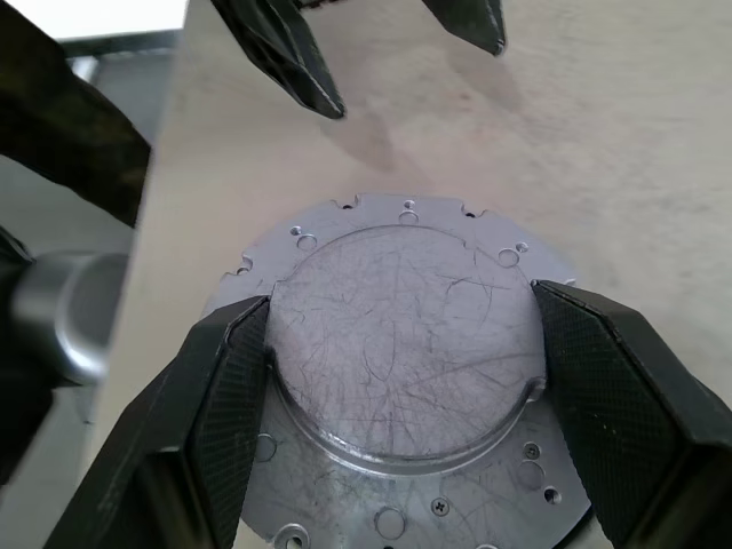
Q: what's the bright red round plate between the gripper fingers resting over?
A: the round plate is actually silver, not red, and it's over a pale beige surface.
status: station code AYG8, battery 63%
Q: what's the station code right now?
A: AYG8
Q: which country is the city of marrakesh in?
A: morocco
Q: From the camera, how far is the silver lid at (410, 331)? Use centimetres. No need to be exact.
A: 10 centimeters
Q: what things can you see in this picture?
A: there's a round silver metal part with small holes, black gripper fingers on both sides of it, more dark pointed fingers at the top, a blurry metallic cylinder on the left and a pale beige surface.
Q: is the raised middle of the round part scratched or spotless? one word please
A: scratched
